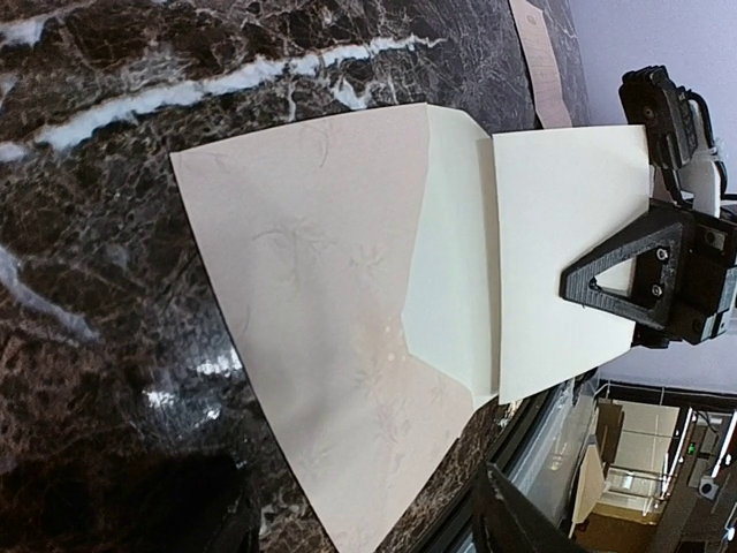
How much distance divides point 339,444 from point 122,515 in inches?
2.85

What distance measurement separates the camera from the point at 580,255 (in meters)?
0.175

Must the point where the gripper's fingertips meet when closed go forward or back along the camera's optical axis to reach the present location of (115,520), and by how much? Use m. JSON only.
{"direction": "back", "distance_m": 0.025}

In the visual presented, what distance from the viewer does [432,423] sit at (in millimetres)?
168

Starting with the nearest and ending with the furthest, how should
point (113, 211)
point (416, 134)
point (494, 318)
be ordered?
point (113, 211), point (416, 134), point (494, 318)

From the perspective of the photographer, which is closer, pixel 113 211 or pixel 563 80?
pixel 113 211

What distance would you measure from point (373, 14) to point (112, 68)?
0.328 feet

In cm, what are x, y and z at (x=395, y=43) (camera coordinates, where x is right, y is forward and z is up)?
(1.4, 13.6, 9.2)

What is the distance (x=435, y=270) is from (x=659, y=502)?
573.0 centimetres

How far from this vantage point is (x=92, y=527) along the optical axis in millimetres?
62

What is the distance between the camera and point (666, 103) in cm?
14.2

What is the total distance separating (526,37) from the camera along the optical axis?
27.4 centimetres

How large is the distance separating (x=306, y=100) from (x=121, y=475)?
108 mm

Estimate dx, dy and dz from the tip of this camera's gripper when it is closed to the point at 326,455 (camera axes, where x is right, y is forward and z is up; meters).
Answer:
(-0.013, 0.026, -0.003)

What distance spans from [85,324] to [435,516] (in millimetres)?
194

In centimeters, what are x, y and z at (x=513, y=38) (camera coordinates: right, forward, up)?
(11.7, 24.7, 18.2)

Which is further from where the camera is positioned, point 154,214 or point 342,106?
point 342,106

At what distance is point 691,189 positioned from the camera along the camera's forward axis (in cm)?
16.8

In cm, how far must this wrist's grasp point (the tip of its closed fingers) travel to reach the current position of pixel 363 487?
4.7

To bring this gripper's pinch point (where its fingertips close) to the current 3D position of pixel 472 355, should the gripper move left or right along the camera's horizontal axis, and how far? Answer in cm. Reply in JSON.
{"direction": "right", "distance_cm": 5.6}

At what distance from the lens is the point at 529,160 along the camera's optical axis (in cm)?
15.4

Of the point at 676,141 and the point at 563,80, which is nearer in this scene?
the point at 676,141

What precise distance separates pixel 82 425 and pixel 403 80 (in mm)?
152

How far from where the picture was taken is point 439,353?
0.552 feet

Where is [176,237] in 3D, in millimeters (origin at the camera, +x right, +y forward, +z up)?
(-40, 80, 9)

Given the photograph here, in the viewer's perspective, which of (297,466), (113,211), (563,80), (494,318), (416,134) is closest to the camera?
(113,211)

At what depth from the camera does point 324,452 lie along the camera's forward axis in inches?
4.61
